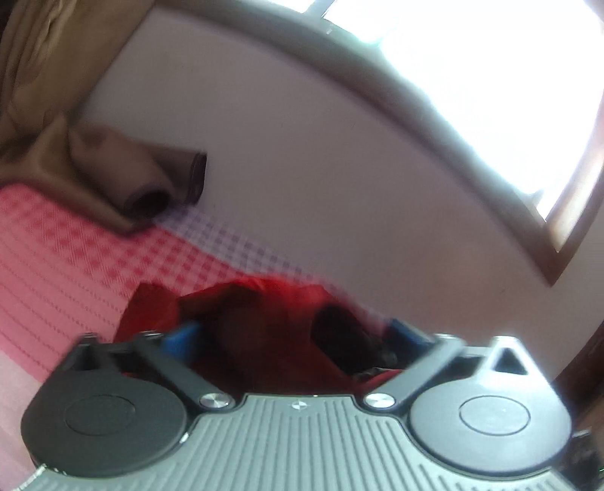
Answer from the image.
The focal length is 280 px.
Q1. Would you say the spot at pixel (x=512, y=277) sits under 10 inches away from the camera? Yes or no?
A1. No.

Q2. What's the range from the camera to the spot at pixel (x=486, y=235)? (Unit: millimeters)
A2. That's 459 millimeters.

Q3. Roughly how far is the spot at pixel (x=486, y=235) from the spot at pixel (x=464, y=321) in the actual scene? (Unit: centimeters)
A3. Close to 20.1 centimeters.

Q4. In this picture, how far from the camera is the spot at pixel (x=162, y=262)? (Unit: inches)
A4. It's roughly 13.1 inches from the lens.

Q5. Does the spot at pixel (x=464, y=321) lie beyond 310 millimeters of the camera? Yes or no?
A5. Yes.

